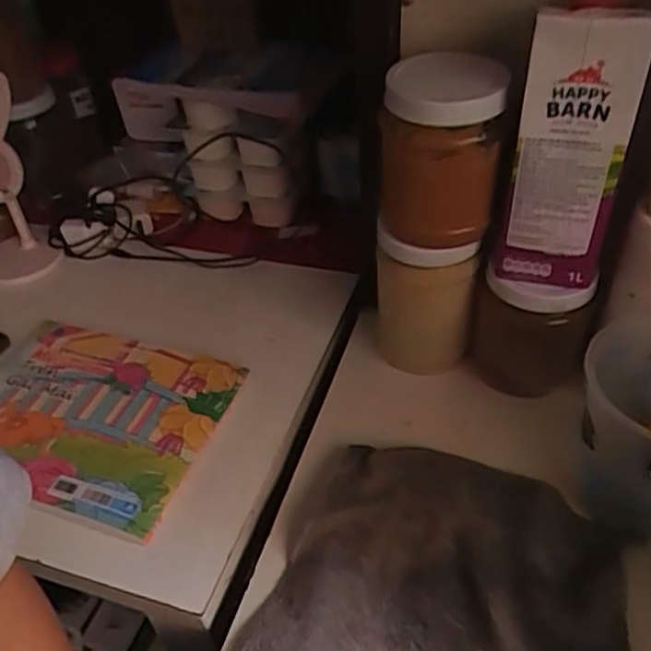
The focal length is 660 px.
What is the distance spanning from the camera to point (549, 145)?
447mm

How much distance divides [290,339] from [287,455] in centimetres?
13.8

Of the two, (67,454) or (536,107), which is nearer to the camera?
(536,107)

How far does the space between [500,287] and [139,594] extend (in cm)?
36.3

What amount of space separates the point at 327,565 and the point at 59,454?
0.815ft

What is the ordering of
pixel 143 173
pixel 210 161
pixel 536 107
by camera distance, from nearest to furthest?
pixel 536 107 → pixel 210 161 → pixel 143 173

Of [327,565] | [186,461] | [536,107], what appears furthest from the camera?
[186,461]

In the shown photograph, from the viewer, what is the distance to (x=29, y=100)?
80.1 centimetres

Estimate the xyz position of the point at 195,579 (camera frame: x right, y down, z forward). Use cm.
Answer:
(-9.5, 18.5, 47.9)

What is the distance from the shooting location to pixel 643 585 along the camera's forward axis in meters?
0.440

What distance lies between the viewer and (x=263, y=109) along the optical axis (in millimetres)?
703

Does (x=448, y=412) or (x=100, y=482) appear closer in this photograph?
(x=100, y=482)

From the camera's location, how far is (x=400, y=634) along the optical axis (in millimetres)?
447

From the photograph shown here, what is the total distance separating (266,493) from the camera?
0.532 m

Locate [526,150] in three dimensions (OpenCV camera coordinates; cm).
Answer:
(13.8, -12.0, 45.1)

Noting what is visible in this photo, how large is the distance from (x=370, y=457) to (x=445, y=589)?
0.392 ft

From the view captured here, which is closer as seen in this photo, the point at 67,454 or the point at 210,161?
the point at 67,454

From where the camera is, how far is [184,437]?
560mm

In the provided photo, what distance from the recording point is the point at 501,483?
52.5 centimetres

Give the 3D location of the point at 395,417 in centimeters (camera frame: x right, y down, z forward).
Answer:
(6.2, 8.2, 58.4)

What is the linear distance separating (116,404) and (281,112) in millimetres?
347

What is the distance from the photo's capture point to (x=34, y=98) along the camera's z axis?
802mm

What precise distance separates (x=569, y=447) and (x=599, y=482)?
6.6 centimetres
